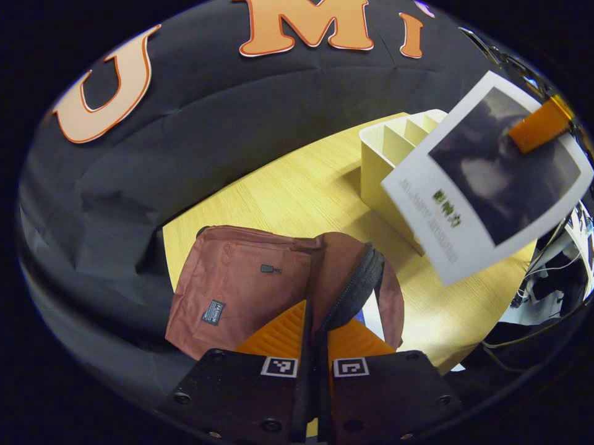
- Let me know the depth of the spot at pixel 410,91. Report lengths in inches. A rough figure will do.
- Around 22 inches.
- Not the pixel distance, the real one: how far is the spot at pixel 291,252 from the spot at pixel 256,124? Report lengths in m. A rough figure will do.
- Around 0.37 meters.
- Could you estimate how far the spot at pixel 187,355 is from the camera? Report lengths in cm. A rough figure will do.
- Around 21 centimeters.
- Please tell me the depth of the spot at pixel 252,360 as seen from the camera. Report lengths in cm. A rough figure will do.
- Around 6 centimeters.
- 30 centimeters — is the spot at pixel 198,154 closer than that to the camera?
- No.
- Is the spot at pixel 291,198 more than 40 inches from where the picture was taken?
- No.
